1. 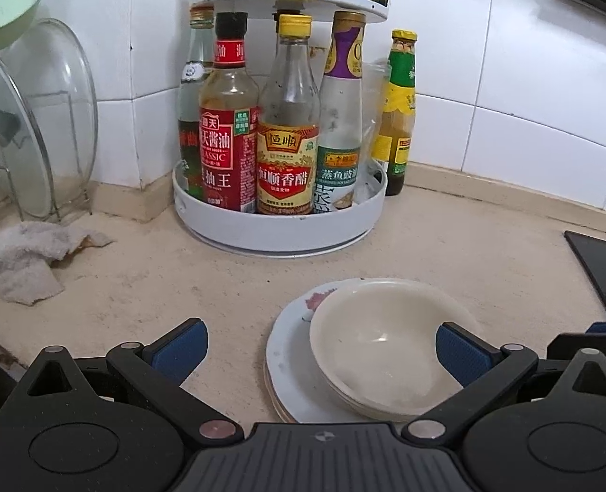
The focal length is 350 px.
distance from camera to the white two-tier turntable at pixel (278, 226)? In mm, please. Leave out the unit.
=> 379
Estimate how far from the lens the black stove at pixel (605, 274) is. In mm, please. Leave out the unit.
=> 398
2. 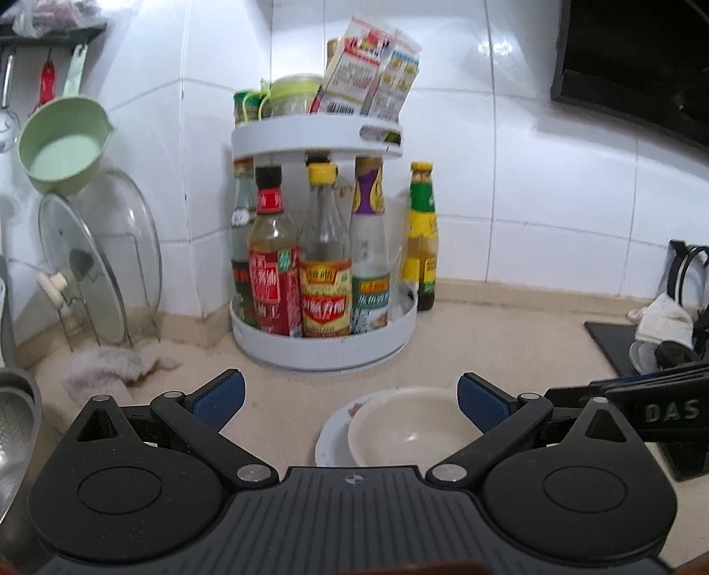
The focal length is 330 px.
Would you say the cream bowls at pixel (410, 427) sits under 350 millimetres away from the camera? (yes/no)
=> Yes
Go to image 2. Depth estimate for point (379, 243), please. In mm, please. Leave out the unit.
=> 419
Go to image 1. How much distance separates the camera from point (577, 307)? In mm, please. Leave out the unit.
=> 349
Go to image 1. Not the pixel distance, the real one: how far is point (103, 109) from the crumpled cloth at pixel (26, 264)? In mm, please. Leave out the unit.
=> 229
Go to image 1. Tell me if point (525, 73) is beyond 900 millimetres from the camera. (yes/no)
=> No
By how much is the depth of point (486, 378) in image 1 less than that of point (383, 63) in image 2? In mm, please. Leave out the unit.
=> 235
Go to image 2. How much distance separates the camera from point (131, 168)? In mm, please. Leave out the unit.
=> 420
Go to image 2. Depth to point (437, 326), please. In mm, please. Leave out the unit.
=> 553
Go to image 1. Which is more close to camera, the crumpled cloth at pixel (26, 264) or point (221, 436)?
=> point (221, 436)
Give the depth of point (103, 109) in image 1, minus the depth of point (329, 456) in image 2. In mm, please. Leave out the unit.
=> 146
